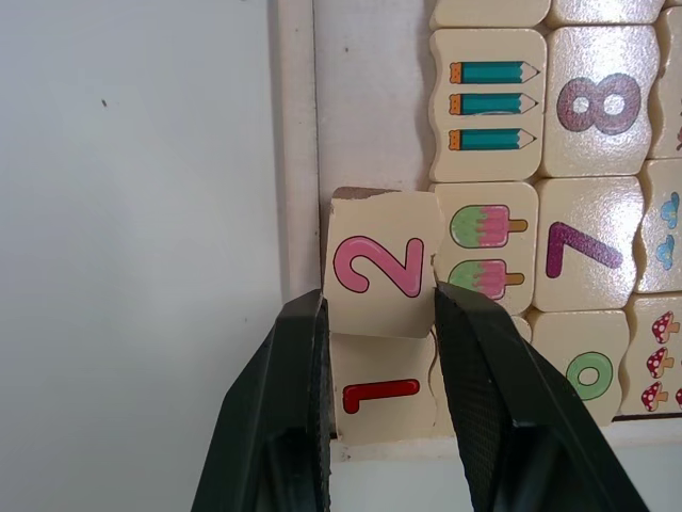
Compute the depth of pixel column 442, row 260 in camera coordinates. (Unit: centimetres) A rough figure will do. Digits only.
11
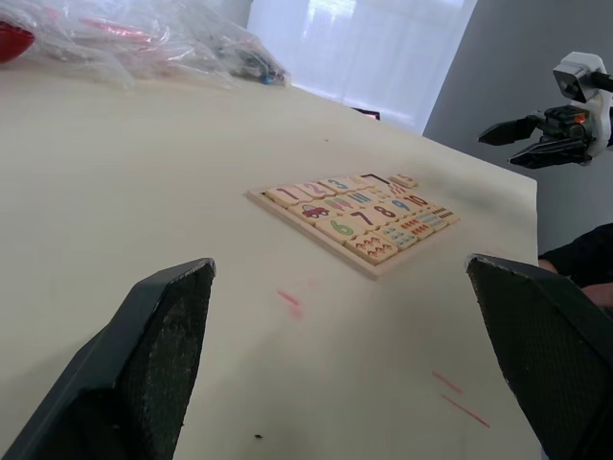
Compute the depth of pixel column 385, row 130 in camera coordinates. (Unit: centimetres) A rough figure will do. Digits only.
74
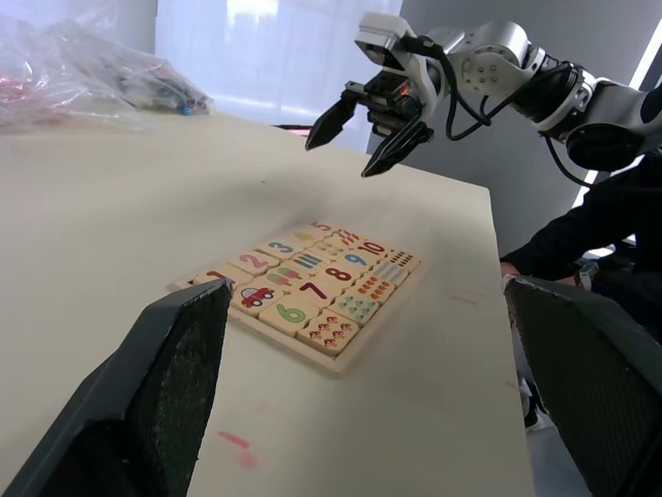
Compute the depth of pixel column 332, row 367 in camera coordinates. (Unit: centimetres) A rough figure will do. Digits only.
23
